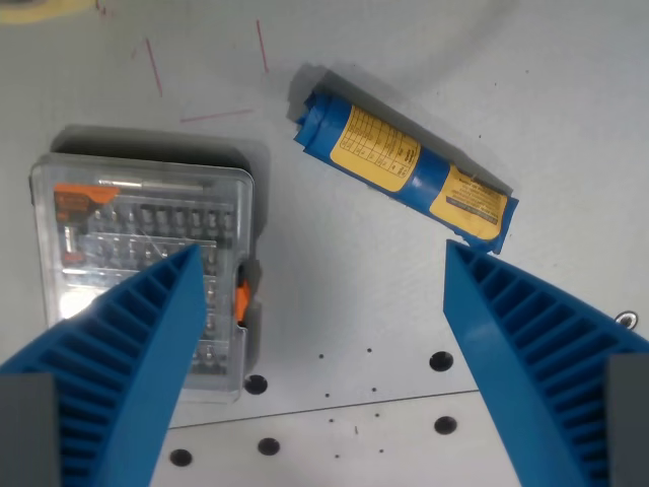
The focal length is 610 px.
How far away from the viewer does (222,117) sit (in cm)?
37.8

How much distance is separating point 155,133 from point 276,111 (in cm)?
7.6

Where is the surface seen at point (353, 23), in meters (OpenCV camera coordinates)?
(0.015, -0.131, 0.358)

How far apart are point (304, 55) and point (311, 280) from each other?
150 mm

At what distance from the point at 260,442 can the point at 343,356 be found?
9.9 centimetres

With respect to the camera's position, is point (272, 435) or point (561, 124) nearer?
point (561, 124)

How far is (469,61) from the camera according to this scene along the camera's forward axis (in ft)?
1.208

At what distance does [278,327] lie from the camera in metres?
0.440

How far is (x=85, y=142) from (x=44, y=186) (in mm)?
37

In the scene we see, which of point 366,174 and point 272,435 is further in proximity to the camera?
point 272,435

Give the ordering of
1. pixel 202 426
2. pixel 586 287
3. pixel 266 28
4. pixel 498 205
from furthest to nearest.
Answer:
pixel 202 426 > pixel 586 287 > pixel 498 205 > pixel 266 28

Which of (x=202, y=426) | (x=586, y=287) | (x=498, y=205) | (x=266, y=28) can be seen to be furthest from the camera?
(x=202, y=426)

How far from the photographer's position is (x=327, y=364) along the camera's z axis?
45.3 cm

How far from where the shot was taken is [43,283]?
39.8 cm

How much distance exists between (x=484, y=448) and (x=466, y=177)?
0.233 metres

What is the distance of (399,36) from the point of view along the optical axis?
1.186 feet

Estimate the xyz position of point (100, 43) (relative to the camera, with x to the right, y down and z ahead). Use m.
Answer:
(-0.131, -0.120, 0.358)

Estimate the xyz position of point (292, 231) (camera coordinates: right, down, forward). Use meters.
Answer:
(-0.023, -0.012, 0.410)

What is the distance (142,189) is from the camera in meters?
0.374

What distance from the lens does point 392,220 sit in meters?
0.408

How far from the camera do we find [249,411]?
46.8 centimetres

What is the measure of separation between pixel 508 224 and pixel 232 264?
0.178 meters

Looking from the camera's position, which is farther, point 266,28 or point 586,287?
point 586,287
